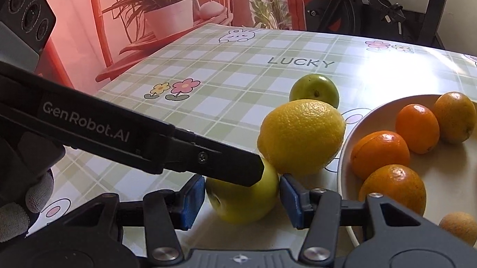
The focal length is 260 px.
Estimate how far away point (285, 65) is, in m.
0.327
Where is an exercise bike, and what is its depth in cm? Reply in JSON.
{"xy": [343, 1], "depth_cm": 99.1}
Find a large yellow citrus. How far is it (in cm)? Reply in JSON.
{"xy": [300, 136], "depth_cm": 16.1}
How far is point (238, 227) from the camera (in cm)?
15.9
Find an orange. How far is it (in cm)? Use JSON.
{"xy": [418, 127], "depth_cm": 15.7}
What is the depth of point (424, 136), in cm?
15.4
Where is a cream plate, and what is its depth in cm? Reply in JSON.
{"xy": [449, 183], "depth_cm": 14.0}
